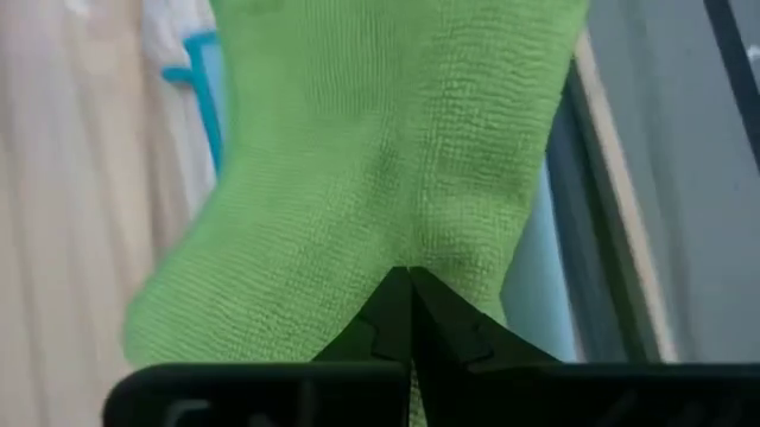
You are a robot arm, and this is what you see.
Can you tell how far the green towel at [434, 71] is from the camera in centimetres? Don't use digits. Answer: eleven centimetres
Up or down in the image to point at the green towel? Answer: up
